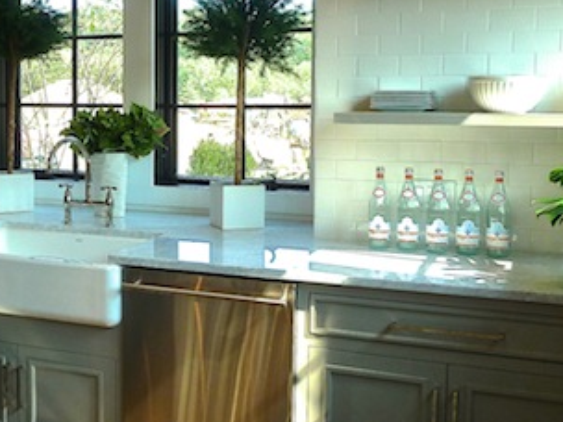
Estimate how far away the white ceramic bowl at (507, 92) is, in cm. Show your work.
Edge pixels: (467, 90), (546, 90)
Physical size ≈ 25.9 cm
Apparent size = 546 - 467 = 79 px
Focal length ≈ 800 px
Distance = focal length · physical size / apparent size = 800 · 25.9 / 79 = 262.3 cm
